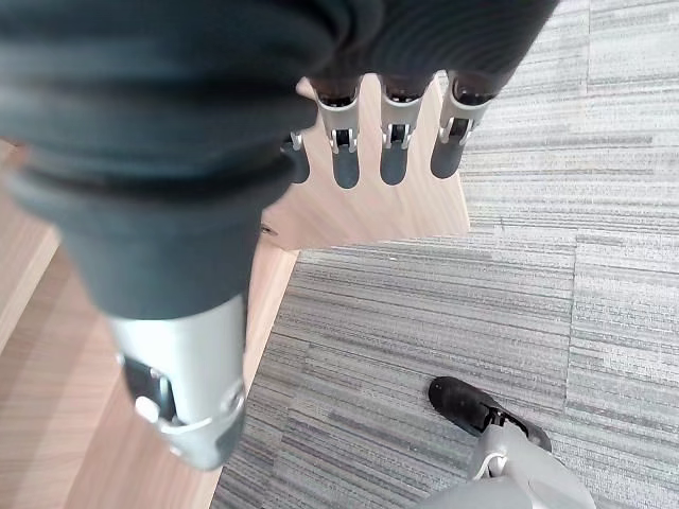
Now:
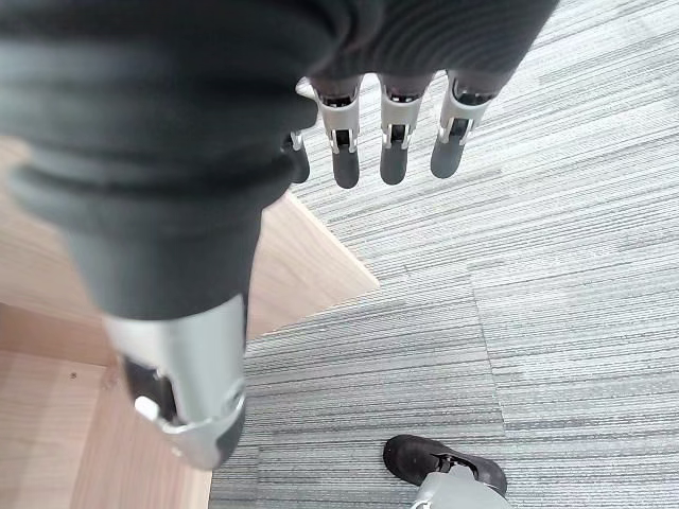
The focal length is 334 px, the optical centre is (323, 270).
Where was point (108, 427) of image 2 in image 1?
hidden
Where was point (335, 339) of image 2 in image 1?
[404, 271]
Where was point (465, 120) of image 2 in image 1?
on the gripper
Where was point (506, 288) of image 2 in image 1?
[615, 271]
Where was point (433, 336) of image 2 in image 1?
[512, 297]
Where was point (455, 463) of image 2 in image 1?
[506, 420]
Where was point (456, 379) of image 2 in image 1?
[526, 344]
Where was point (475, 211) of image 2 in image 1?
[607, 178]
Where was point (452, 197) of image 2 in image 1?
[581, 156]
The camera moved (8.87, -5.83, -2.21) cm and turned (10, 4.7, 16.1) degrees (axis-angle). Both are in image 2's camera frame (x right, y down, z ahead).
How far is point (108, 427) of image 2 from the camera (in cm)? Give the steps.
Same point in image 1: hidden, so can't triangulate
Depth ~ 54.7 cm
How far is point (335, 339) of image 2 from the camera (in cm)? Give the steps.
Same point in image 1: (404, 271)
Lens distortion: small
With the camera's turn undone = (404, 271) rotated by (-10, -4.7, -16.1) degrees = (382, 310)
Parallax in x = 382 - 335 = 47 px
Pixels from centre = 382 - 323 = 59 px
Depth = (focal length * move right - pixels from centre * move ahead) / parallax = (334 * 8.87 - 59 * (-2.21)) / 47 = (2962.58 - (-130.39)) / 47 = 3092.97 / 47 = 65.8 cm
